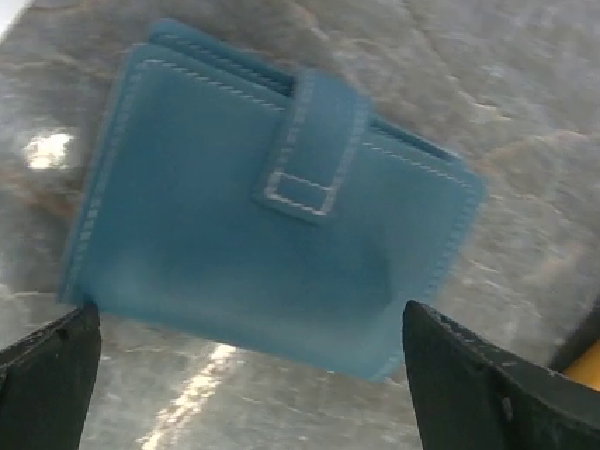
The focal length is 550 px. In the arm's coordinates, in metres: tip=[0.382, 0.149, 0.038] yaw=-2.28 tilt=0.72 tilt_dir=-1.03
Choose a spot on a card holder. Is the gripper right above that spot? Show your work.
Card holder: pixel (259, 215)
Spot straight below the gripper: (244, 315)
Gap right in the picture ≈ 0.003 m
Gap up in the picture ≈ 0.029 m
Picture right, in the arm's axes = (cos(yaw), sin(yaw)) = (cos(-2.28), sin(-2.28)) = (-0.651, -0.759)
Picture up, in the arm's axes = (-sin(yaw), cos(yaw)) = (0.759, -0.651)
Move = gap right * picture right + gap up * picture up = 0.003 * (-0.651, -0.759) + 0.029 * (0.759, -0.651) = (0.020, -0.021) m
Target = tip + move = (0.382, 0.149) + (0.020, -0.021) = (0.402, 0.128) m
Length of the move = sqrt(0.020^2 + (-0.021)^2) = 0.029 m
Lined up (within 0.02 m)? 0.029 >= 0.02, so no
